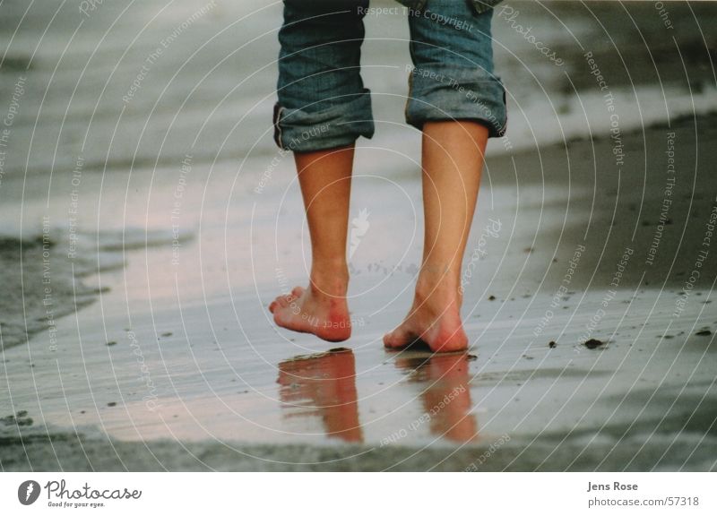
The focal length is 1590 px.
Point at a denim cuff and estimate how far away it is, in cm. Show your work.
Position in the image: (323, 124)
Endpoints: (274, 134), (372, 115)
Size in the image = √((372 - 274)² + (134 - 115)²) = 100 px
True size ≈ 16.5 cm
Depth = focal length · true size / size in the image = 1590 · 16.5 / 100 = 262.4 cm
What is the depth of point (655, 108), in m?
2.792
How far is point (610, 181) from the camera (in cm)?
277.2
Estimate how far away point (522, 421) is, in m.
2.425
